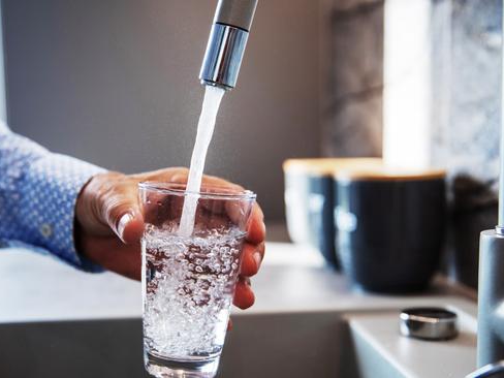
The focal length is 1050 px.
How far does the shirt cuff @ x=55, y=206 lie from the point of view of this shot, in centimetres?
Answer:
Close to 93.1 cm.
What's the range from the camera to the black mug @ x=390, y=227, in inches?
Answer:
Around 38.2 in.
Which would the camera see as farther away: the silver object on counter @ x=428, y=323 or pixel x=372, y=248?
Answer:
The more distant is pixel x=372, y=248.
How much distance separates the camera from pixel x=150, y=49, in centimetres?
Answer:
I'd say 80.5 cm.
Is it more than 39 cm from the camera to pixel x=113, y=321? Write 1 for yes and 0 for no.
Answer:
1
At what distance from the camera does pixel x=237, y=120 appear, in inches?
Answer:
The depth is 31.3 in.
